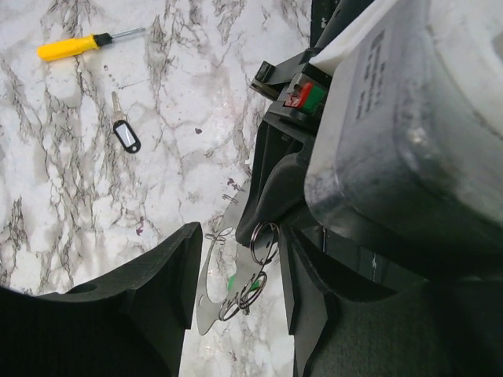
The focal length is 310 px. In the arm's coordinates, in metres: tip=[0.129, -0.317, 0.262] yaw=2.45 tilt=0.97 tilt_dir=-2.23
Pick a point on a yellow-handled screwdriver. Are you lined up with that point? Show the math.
Yellow-handled screwdriver: pixel (64, 49)
Where the gripper would land if it went straight down: (244, 230)
Offset right in the image ~ -0.254 m
Offset up in the image ~ 0.233 m
Image right, in the arm's axes = (cos(yaw), sin(yaw)) = (cos(2.45), sin(2.45)) = (-0.770, 0.638)
Image up, in the arm's axes = (-sin(yaw), cos(yaw)) = (-0.638, -0.770)
Move = offset right * image right + offset up * image up = -0.254 * (-0.770, 0.638) + 0.233 * (-0.638, -0.770) = (0.047, -0.341) m
New position = tip + move = (0.129, -0.317) + (0.047, -0.341) = (0.176, -0.658) m
Length of the move = sqrt(0.047**2 + (-0.341)**2) = 0.344 m
Lined up (within 0.02 m)? 0.344 >= 0.02, so no
